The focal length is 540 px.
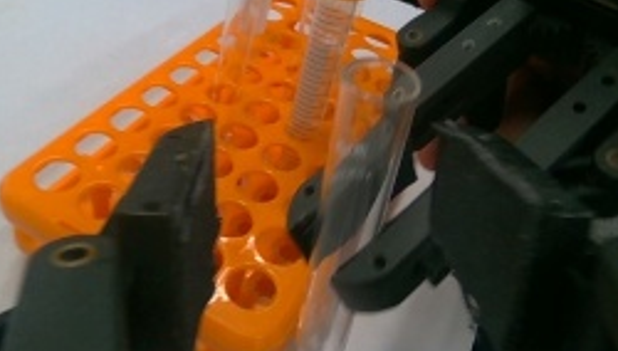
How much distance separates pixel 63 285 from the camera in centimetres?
6.2

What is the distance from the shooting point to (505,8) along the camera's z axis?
0.158 m

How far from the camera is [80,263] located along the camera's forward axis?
6.6 centimetres

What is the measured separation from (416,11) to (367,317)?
324 millimetres

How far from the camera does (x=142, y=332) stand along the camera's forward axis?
7.6cm

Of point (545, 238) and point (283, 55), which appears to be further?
point (283, 55)

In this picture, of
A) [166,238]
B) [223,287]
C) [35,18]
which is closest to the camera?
[166,238]

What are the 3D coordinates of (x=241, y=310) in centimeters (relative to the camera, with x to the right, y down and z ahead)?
(-2.3, 4.6, 18.3)

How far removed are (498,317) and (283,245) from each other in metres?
0.134

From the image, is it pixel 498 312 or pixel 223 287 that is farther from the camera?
pixel 223 287

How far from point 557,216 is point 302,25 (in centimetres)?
28.3

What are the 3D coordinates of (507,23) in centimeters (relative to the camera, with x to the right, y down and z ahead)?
(5.6, -4.3, 15.5)

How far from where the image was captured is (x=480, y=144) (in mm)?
92

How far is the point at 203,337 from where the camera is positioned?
0.183 meters

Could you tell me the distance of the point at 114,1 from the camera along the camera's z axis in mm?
392

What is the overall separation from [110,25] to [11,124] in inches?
4.70

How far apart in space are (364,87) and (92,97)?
24.5cm

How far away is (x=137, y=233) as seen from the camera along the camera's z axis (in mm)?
71

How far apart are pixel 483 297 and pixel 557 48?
10.3 cm

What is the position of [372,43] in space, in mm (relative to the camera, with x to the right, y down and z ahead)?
(39, -84, 341)

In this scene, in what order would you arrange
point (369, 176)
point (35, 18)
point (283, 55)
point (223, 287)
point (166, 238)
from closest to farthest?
point (166, 238)
point (369, 176)
point (223, 287)
point (283, 55)
point (35, 18)

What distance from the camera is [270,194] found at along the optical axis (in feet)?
0.754

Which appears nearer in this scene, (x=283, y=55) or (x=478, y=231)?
(x=478, y=231)
